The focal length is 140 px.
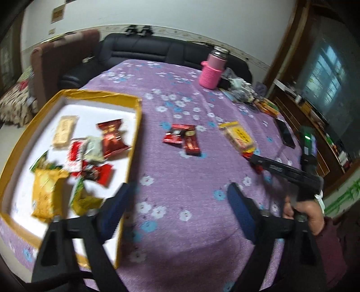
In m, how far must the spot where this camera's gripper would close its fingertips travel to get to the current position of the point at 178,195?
0.081

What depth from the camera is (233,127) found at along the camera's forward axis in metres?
0.338

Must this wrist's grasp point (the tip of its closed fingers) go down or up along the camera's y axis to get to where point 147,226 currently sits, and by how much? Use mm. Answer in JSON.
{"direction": "down", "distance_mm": 69}

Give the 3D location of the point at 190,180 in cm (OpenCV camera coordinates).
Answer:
(1.9, 5.4, 22.6)

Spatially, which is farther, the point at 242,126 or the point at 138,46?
the point at 138,46

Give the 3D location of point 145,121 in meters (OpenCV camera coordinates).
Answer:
(-0.073, -0.058, 0.295)

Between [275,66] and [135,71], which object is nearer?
[135,71]

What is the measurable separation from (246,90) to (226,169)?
18.96 inches

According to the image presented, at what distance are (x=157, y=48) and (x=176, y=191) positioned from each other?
4.708 ft

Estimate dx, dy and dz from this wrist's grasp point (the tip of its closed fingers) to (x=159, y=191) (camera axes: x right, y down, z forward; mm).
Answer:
(-28, 31, 68)

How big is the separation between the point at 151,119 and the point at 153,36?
4.703 feet

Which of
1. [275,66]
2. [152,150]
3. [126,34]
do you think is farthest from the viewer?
[275,66]

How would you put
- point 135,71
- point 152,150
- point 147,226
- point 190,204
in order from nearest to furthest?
point 147,226, point 190,204, point 152,150, point 135,71

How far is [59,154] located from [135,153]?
0.473 feet

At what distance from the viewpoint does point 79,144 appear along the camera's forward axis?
189mm

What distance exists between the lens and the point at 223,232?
17.3 centimetres

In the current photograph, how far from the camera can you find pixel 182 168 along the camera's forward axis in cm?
23.9

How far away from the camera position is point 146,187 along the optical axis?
19.8 cm

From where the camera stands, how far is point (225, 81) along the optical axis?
1.751ft

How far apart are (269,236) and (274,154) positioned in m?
0.378

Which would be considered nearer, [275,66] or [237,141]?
[237,141]

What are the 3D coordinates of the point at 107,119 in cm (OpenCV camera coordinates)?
(-15.1, -6.1, 26.4)

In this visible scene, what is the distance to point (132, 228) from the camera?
0.500 feet

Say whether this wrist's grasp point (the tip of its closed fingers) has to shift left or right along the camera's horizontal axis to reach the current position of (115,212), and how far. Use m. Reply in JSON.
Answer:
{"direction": "left", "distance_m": 0.041}

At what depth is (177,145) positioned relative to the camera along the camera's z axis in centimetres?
27.2

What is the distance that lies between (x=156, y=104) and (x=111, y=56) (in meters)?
1.322

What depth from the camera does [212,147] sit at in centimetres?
29.5
